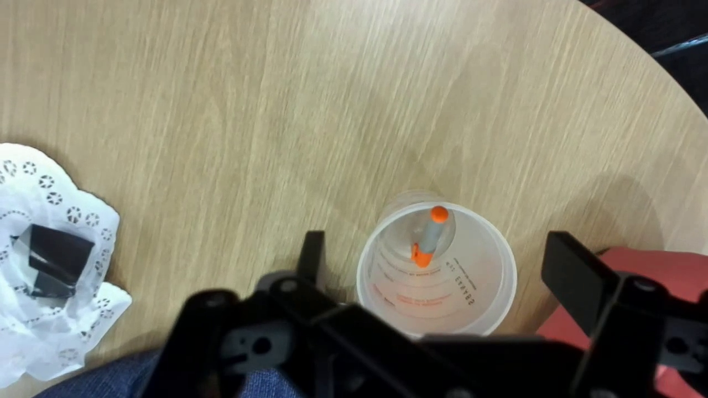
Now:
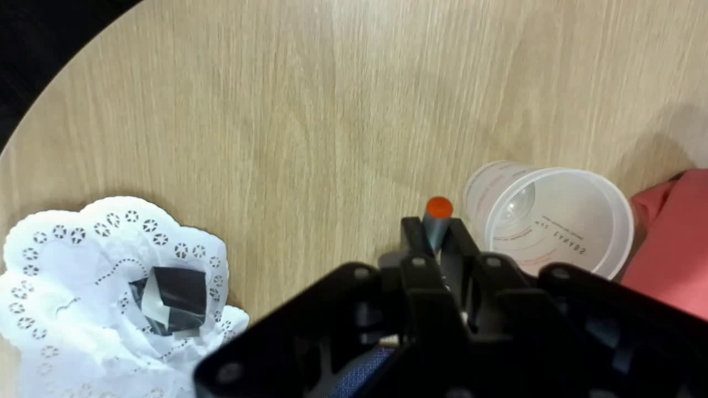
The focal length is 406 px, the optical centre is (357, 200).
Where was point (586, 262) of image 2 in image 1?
[468, 314]
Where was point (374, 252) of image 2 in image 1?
[273, 261]
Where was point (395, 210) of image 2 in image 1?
[302, 221]
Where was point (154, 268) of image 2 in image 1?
[32, 226]
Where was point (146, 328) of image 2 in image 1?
[19, 287]
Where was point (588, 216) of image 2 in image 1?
[483, 269]
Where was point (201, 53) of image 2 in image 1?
[131, 16]
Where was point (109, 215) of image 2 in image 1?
[7, 162]
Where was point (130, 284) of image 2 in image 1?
[12, 238]
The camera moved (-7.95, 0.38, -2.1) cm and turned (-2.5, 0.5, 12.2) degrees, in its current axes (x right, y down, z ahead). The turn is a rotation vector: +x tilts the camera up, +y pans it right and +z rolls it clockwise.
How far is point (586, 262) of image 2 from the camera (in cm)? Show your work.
Same point in image 1: (468, 314)
Lens distortion: small
Corrected for the turn = (468, 314) rotated by (2.5, -0.5, -12.2) degrees = (483, 270)
Shift in x = 483 - 586 = -103 px
Pixels from centre = 483 - 357 = 126 px
Depth = (focal length * move right - pixels from centre * move ahead) / shift = (406 * (-7.95) - 126 * (-2.1)) / (-103) = (-3227.7 - (-264.6)) / (-103) = -2963.1 / (-103) = 28.8 cm
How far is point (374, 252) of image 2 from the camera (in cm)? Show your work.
Same point in image 1: (273, 261)
Lens distortion: small
Corrected for the turn = (273, 261) rotated by (2.5, -0.5, -12.2) degrees = (283, 260)
Shift in x = 283 - 374 = -91 px
Pixels from centre = 283 - 357 = -74 px
Depth = (focal length * move right - pixels from centre * move ahead) / shift = (406 * (-7.95) - (-74) * (-2.1)) / (-91) = (-3227.7 - 155.4) / (-91) = -3383.1 / (-91) = 37.2 cm
